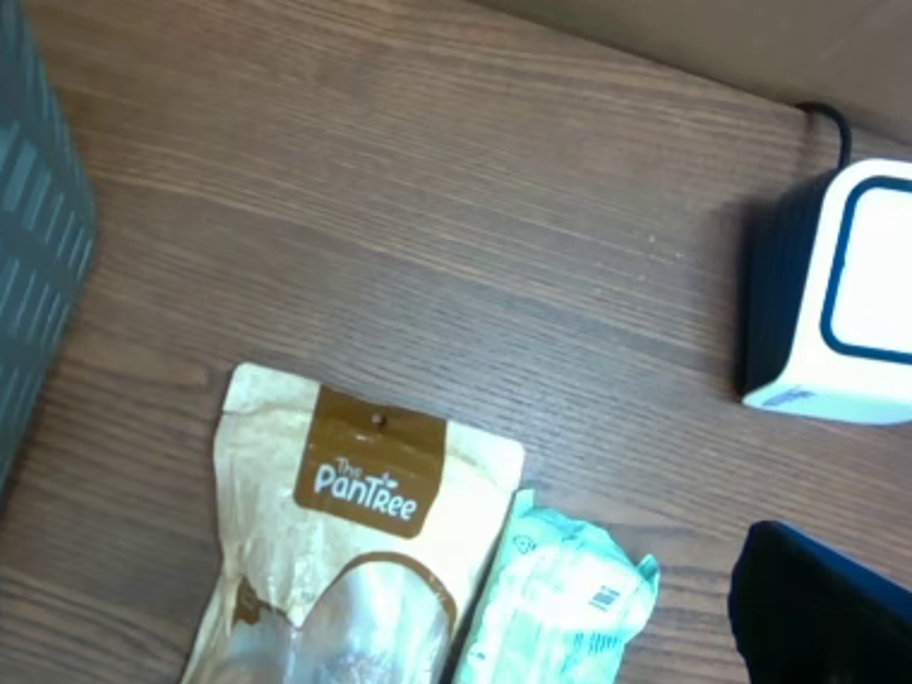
Rotate this image 180 degrees: would the glowing white cube scanner seen at <877, 250> then appear higher than the Pantree pouch seen at <366, 486>? Format: JSON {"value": "no"}
Which edge should a side-to-side scan start from, right or left, if the teal pack seen at <570, 598> is meant to come ahead of the glowing white cube scanner seen at <877, 250>? Format: JSON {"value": "left"}
After rotating the frame by 180°, which direction from the glowing white cube scanner seen at <877, 250>, right or left, would you look to find the Pantree pouch seen at <366, 486>? Format: JSON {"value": "right"}
Reading the image from its top edge downward, does the glowing white cube scanner seen at <877, 250> come before the teal pack seen at <570, 598>? Format: JSON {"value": "yes"}
Looking at this photo, which side of the Pantree pouch seen at <366, 486> holds the teal pack seen at <570, 598>, right or left? Format: JSON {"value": "right"}
